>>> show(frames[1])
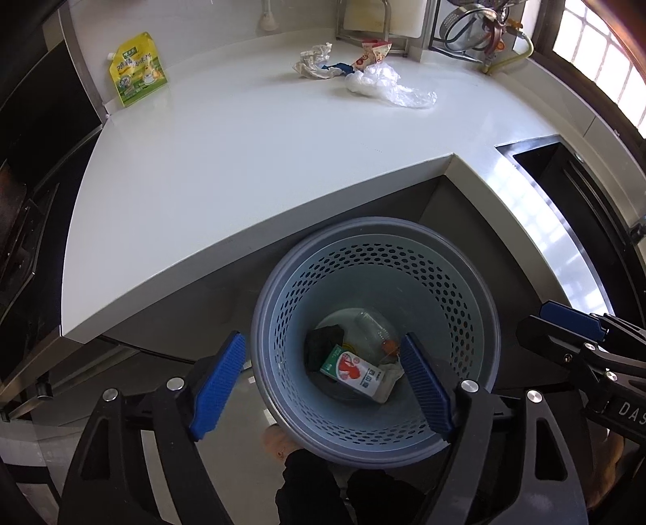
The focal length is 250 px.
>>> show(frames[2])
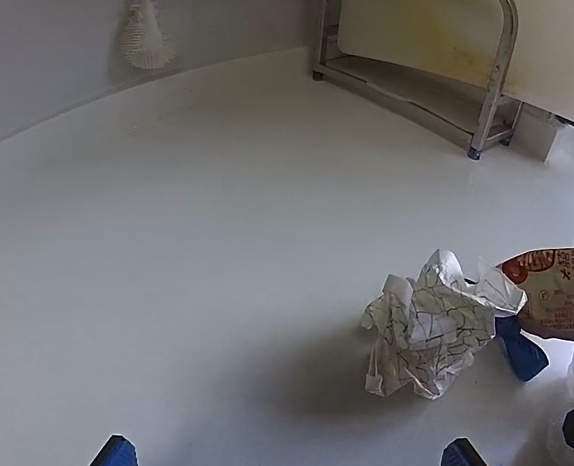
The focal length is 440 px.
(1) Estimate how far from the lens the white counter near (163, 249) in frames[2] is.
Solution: 255 millimeters or so.
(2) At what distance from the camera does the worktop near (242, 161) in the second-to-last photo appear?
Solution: I'd say 222 millimeters.
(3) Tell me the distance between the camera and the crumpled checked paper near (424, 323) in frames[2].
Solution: I'd estimate 154 millimeters.
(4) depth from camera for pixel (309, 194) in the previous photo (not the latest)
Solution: Maybe 202 millimeters.
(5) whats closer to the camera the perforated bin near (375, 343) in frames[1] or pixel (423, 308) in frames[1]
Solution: Pixel (423, 308) in frames[1] is closer to the camera.
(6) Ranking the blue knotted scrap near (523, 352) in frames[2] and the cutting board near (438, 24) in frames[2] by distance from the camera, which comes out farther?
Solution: That's the cutting board.
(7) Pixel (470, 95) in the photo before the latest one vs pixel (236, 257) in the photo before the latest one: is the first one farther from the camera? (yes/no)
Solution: Yes.
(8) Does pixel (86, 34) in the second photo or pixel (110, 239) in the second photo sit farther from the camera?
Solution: Farther: pixel (86, 34) in the second photo
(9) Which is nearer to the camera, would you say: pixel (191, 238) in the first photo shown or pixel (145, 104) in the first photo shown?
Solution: It looks like pixel (191, 238) in the first photo shown is nearer.
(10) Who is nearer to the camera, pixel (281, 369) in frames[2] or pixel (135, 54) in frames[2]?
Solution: Pixel (281, 369) in frames[2] is closest.
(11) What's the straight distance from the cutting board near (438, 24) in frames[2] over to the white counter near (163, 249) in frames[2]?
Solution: Roughly 307 millimeters in a straight line.
